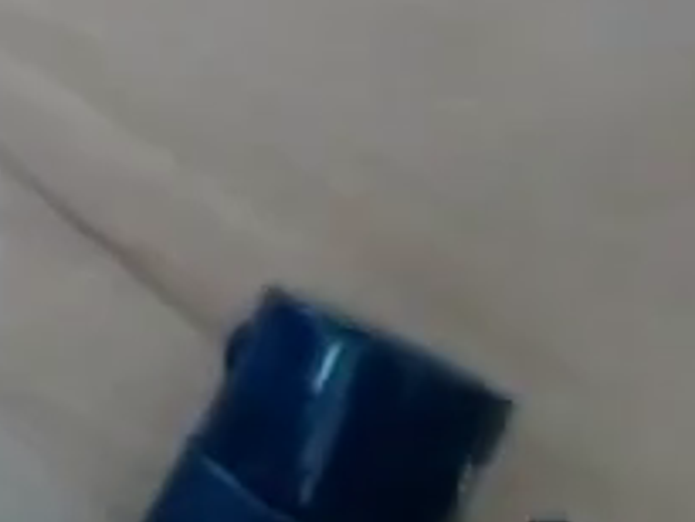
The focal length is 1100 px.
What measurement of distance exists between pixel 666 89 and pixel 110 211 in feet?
0.225

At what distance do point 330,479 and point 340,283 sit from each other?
0.119ft

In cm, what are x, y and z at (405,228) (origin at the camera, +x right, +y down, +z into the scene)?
(0.6, -0.4, 13.7)

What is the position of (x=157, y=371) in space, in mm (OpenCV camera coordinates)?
(-24, 14, 134)

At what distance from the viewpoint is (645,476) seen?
0.132 m

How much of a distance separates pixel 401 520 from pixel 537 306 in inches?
1.53

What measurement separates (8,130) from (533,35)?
6.7 centimetres

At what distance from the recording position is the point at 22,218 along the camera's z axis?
0.138m

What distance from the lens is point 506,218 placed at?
0.451 feet

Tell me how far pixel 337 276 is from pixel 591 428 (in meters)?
0.035

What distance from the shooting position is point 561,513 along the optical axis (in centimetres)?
13.1

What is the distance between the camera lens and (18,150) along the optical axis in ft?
0.459

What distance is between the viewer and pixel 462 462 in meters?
0.109

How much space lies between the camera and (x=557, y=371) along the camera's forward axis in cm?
13.4

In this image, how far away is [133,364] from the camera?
13.4cm

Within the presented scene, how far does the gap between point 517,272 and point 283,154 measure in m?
0.032

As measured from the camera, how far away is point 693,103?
14.0cm

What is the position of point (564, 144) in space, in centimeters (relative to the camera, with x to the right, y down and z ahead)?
(2.5, -1.4, 13.9)
